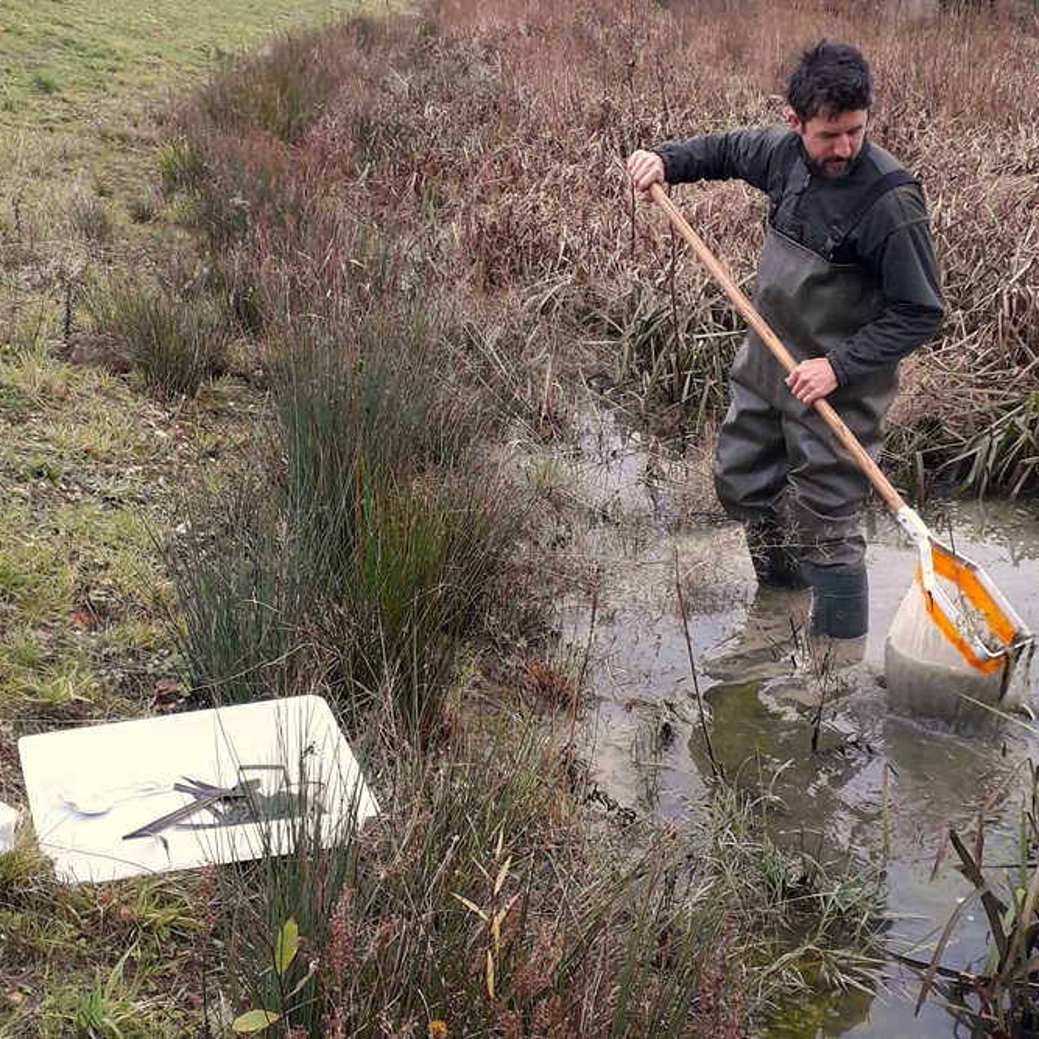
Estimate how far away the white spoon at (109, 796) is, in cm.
305.9
